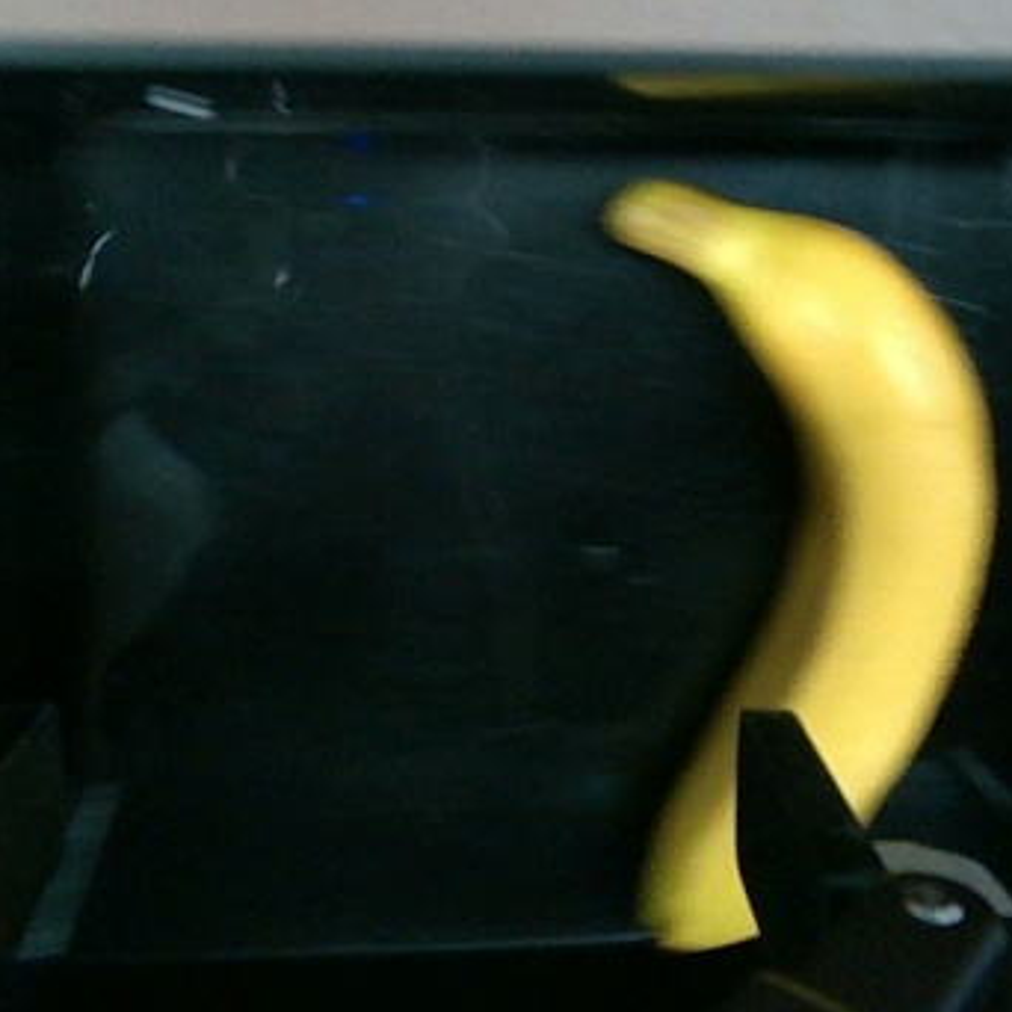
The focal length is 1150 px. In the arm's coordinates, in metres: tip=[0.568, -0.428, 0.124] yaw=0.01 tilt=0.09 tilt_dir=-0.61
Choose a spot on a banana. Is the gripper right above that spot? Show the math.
Banana: at (859, 643)
Where the gripper would land: (395, 522)
Error right in the picture: about 0.105 m
Error up in the picture: about -0.022 m
Picture right, in the arm's axes = (cos(yaw), sin(yaw)) = (cos(0.01), sin(0.01)) = (1.000, 0.010)
Picture up, in the arm's axes = (-sin(yaw), cos(yaw)) = (-0.010, 1.000)
Move = error right * picture right + error up * picture up = 0.105 * (1.000, 0.010) + (-0.022) * (-0.010, 1.000) = (0.105, -0.021) m
Goal = tip + move = (0.568, -0.428) + (0.105, -0.021) = (0.673, -0.449) m
Distance to move = sqrt(0.105^2 + (-0.021)^2) = 0.107 m
Lined up (within 0.02 m)? 0.107 >= 0.02, so no
